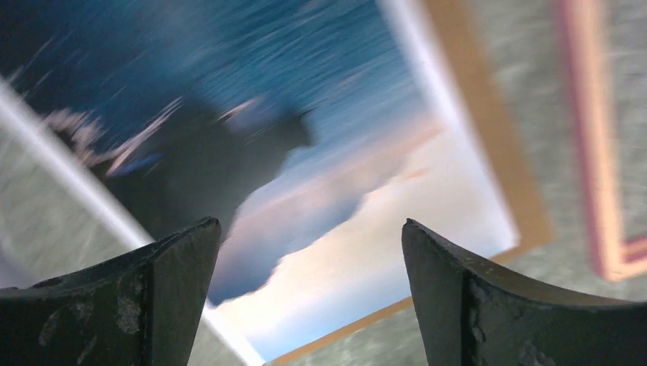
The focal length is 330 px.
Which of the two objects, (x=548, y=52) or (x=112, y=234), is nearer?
(x=548, y=52)

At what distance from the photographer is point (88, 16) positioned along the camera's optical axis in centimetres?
22.2

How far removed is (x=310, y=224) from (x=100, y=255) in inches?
7.61

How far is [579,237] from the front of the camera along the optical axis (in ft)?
1.000

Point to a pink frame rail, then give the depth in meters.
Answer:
(587, 152), 0.273 meters

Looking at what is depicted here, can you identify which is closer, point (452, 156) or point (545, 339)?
point (545, 339)

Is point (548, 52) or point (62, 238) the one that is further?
point (62, 238)

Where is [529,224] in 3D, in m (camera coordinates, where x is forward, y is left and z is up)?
(0.298, -0.188, -0.036)

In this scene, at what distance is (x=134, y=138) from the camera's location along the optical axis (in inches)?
10.04

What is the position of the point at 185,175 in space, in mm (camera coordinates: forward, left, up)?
(267, 111, 8)

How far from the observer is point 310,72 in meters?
0.239

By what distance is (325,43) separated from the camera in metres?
0.232

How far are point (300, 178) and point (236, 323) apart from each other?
0.562 feet

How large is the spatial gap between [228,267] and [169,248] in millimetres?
211

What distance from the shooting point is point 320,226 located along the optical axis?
0.288 metres

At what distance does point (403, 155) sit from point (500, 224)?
0.381 feet

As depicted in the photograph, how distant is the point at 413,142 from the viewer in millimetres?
261

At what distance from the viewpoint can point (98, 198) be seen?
0.274 metres
